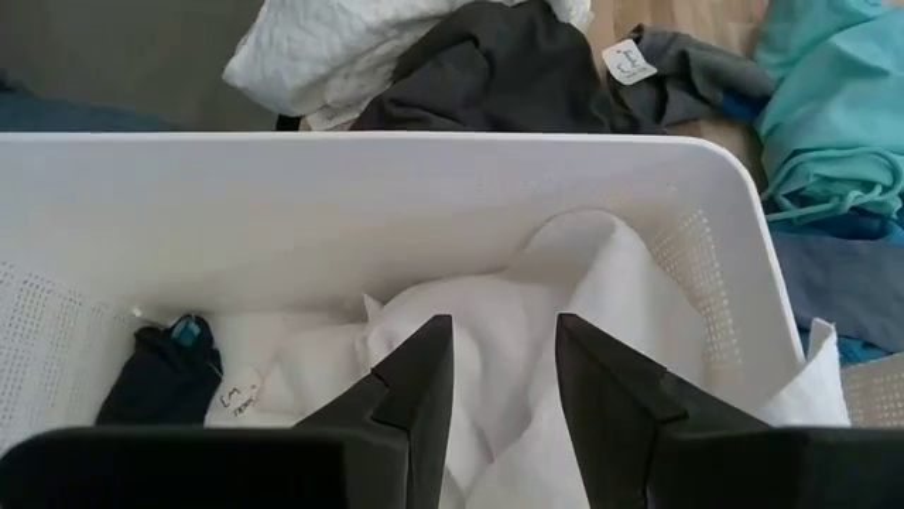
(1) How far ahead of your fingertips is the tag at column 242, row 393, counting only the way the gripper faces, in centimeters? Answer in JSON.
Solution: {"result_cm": 18.5}
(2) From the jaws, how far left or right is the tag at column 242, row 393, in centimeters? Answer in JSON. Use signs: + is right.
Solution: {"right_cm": -17.2}
